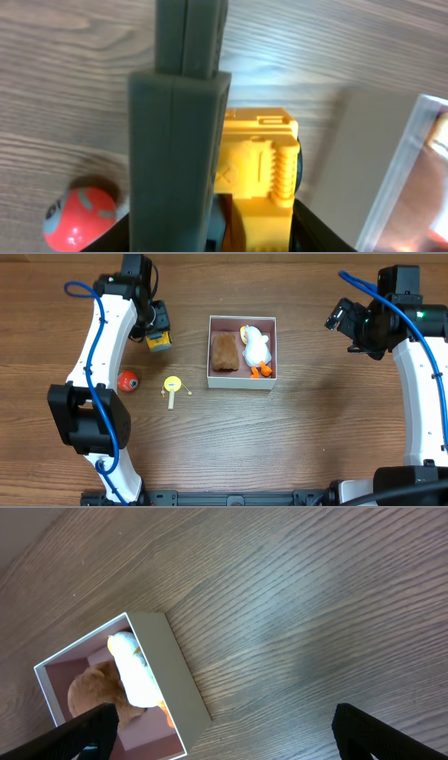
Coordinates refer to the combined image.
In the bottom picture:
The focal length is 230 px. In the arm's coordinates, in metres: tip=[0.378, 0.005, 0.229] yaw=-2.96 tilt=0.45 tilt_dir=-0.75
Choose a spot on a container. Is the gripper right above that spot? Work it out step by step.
Container: pixel (171, 672)
Going straight down, the gripper lands at: (269, 646)
Error right in the picture ≈ -0.129 m
Error up in the picture ≈ -0.037 m
Picture right, in the arm's axes = (cos(yaw), sin(yaw)) = (cos(-2.96), sin(-2.96)) = (-0.984, -0.181)
Picture up, in the arm's axes = (-sin(yaw), cos(yaw)) = (0.181, -0.984)
Move = error right × picture right + error up × picture up = -0.129 × (-0.984, -0.181) + (-0.037) × (0.181, -0.984) = (0.120, 0.060) m
Target = tip + move = (0.378, 0.005) + (0.120, 0.060) = (0.498, 0.065) m
Length of the move = √(0.120² + 0.060²) = 0.134 m
Lined up (within 0.02 m)? 0.134 ≥ 0.02, so no
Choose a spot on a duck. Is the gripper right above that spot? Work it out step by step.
Duck: pixel (133, 672)
Going straight down, the gripper lands at: (269, 646)
Error right in the picture ≈ -0.180 m
Error up in the picture ≈ -0.038 m
Picture right, in the arm's axes = (cos(yaw), sin(yaw)) = (cos(-2.96), sin(-2.96)) = (-0.984, -0.181)
Picture up, in the arm's axes = (-sin(yaw), cos(yaw)) = (0.181, -0.984)
Move = error right × picture right + error up × picture up = -0.180 × (-0.984, -0.181) + (-0.038) × (0.181, -0.984) = (0.170, 0.070) m
Target = tip + move = (0.378, 0.005) + (0.170, 0.070) = (0.548, 0.075) m
Length of the move = √(0.170² + 0.070²) = 0.184 m
Lined up (within 0.02 m)? 0.184 ≥ 0.02, so no
